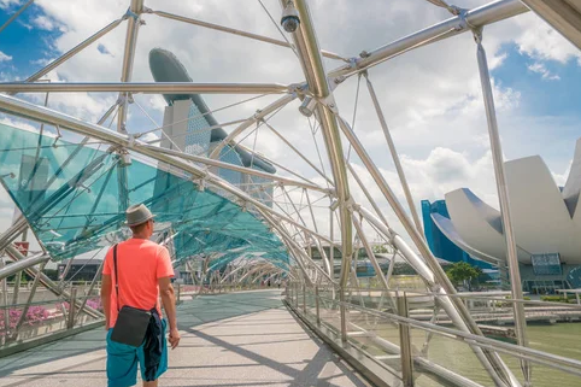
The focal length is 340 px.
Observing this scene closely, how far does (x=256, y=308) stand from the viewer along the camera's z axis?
20.8m

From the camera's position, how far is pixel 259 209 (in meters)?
18.6

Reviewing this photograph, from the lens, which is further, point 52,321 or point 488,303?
point 52,321

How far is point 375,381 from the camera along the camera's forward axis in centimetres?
476

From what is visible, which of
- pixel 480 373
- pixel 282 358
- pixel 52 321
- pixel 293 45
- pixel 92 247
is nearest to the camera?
pixel 480 373

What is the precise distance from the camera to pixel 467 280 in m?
57.0

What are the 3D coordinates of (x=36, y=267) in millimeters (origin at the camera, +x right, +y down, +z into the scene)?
(-8829, 2561, 11692)

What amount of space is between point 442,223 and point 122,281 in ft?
225

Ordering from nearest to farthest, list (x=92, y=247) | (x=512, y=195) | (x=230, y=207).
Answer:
(x=92, y=247) < (x=230, y=207) < (x=512, y=195)

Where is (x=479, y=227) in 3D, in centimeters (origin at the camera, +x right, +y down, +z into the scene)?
(2761, 498, 5058)

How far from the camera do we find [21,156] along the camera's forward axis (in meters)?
8.90

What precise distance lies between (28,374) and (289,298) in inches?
660

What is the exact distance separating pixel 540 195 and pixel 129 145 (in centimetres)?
4996

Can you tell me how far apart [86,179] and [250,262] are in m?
55.3

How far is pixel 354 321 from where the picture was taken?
23.1 ft

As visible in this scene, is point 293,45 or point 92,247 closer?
point 293,45

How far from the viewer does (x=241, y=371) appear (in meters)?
5.74

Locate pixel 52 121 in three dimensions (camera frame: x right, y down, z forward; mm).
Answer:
(-5835, -1768, 8337)

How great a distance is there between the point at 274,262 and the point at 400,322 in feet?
160

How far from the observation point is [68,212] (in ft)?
34.6

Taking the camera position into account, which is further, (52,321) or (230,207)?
(230,207)

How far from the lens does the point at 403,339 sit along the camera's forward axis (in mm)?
4388

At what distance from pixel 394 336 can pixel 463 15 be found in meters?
6.31
